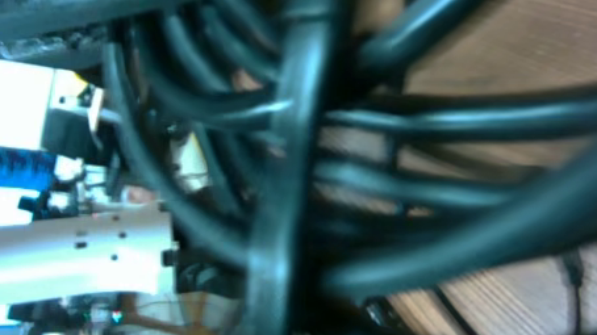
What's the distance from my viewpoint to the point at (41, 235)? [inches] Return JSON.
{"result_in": 13.1}
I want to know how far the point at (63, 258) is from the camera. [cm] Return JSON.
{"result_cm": 32.7}
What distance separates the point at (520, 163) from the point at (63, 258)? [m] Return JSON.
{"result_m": 0.338}
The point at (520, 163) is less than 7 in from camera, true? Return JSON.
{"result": false}
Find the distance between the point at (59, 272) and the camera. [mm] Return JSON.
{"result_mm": 326}
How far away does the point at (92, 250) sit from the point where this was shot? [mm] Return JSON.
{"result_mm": 334}
